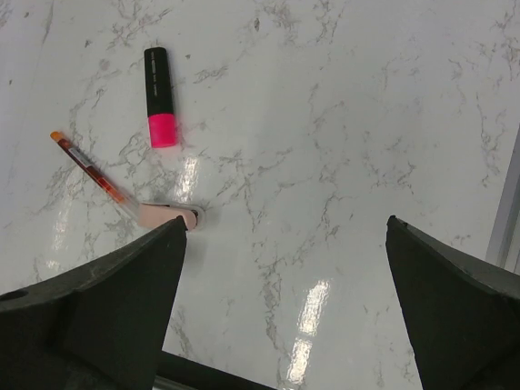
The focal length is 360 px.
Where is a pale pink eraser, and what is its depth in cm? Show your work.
Location: (152, 215)
Edge pixels: (138, 215), (197, 219)
Span in pixels = √((197 - 138)² + (219 - 215)²) = 59 px
Physical span ≈ 5.9 cm
Depth = focal length × physical span / span in pixels = 360 × 5.9 / 59 = 36.0 cm
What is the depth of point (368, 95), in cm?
35.6
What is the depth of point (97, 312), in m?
0.082
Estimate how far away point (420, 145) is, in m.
0.349
